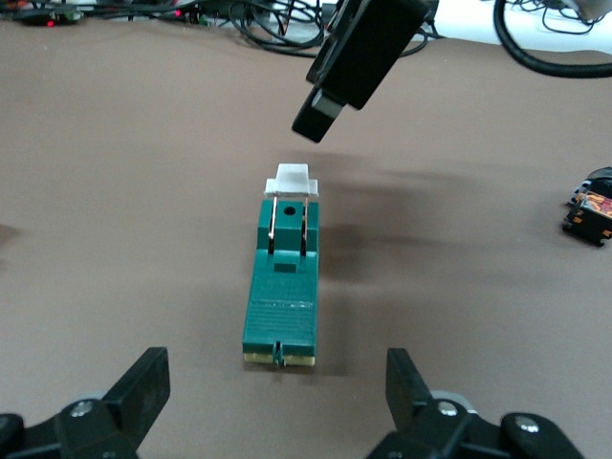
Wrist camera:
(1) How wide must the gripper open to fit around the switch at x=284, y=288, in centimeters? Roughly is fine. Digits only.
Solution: 4
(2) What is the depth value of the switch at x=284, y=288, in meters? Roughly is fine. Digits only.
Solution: 0.24
